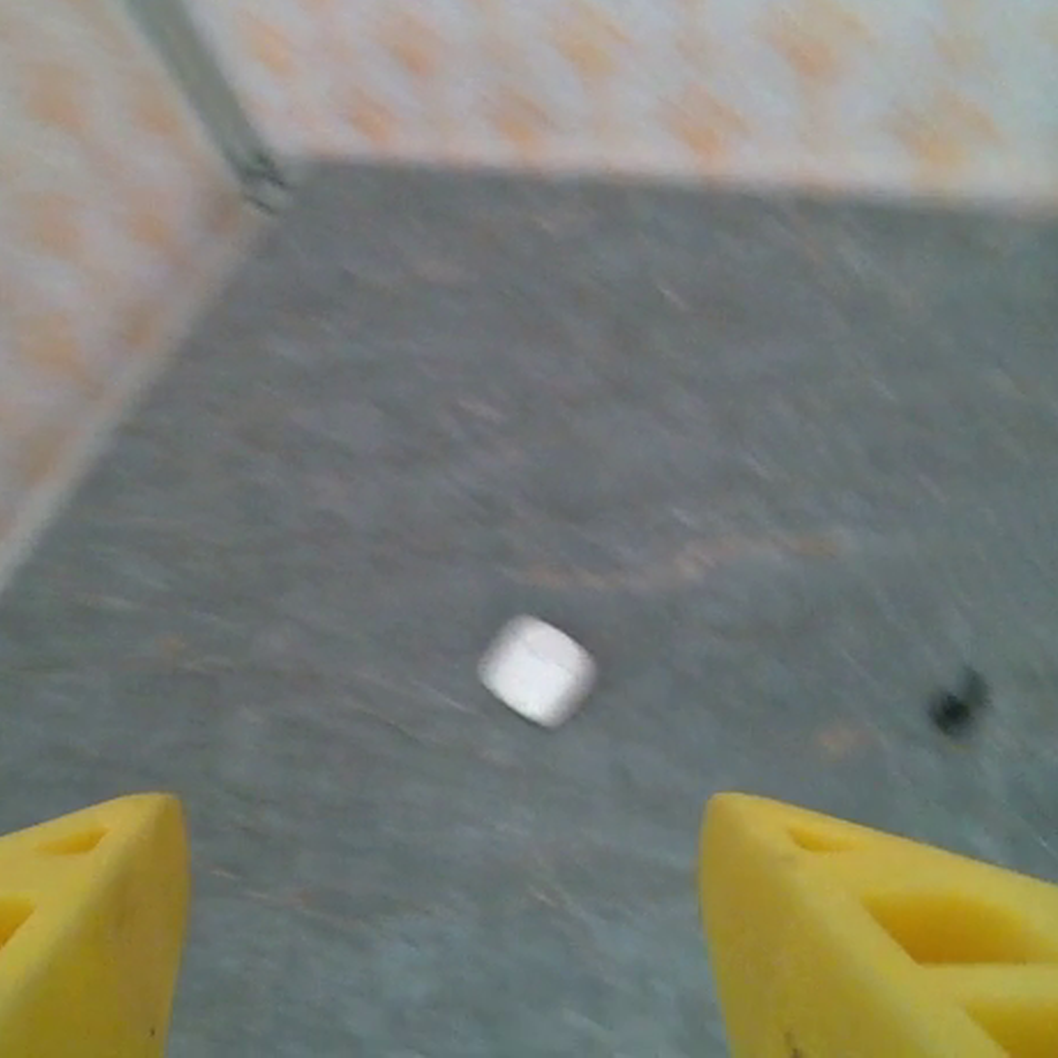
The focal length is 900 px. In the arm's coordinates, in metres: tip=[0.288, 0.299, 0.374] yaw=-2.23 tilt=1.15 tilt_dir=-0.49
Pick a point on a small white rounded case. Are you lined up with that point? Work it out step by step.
Small white rounded case: pixel (535, 669)
Spot straight below the gripper: below the image
Offset right in the image: about -0.061 m
Offset up in the image: about 0.179 m
Image right, in the arm's axes = (cos(yaw), sin(yaw)) = (cos(-2.23), sin(-2.23)) = (-0.612, -0.790)
Image up, in the arm's axes = (-sin(yaw), cos(yaw)) = (0.790, -0.612)
Move = offset right * image right + offset up * image up = -0.061 * (-0.612, -0.790) + 0.179 * (0.790, -0.612) = (0.179, -0.061) m
Goal = tip + move = (0.288, 0.299) + (0.179, -0.061) = (0.467, 0.238) m
Length of the move = sqrt(0.179^2 + (-0.061)^2) = 0.189 m
Lined up (within 0.02 m)? 0.189 >= 0.02, so no
